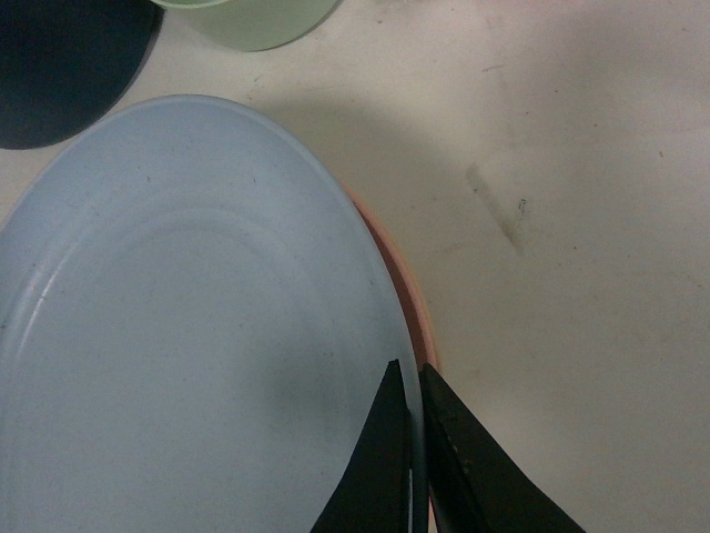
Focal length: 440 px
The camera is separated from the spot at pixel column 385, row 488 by 6.5 centimeters.
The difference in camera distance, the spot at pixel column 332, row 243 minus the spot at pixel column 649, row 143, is -4.6 centimeters.
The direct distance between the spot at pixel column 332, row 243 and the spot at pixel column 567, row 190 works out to 10.7 centimeters.
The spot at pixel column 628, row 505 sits 15.0 centimeters from the camera.
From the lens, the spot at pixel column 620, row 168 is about 17.2 centimeters away.
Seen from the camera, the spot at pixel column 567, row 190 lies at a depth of 17.6 centimeters.
